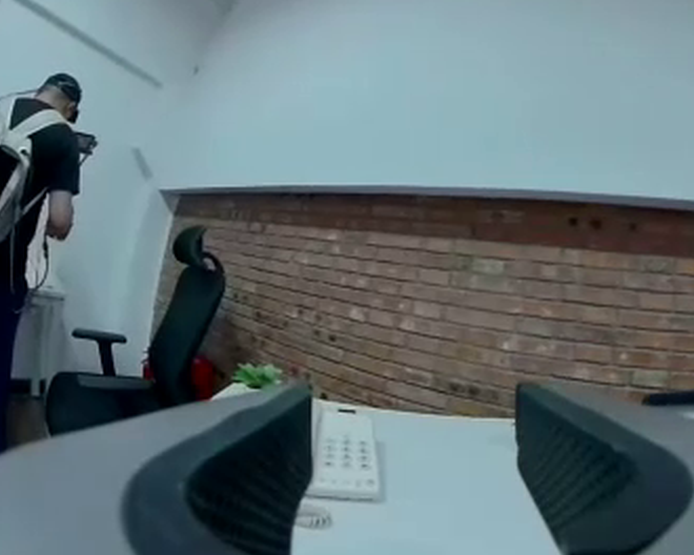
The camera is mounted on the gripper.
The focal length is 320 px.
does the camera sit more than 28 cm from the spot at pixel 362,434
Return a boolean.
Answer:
True
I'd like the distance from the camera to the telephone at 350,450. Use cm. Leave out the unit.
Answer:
52.4
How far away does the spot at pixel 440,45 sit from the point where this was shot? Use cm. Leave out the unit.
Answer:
98.4
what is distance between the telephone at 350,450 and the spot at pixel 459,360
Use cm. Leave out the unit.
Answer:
57.6
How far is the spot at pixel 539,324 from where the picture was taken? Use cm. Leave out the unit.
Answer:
85.1
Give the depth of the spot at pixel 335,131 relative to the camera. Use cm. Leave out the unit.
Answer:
120.0
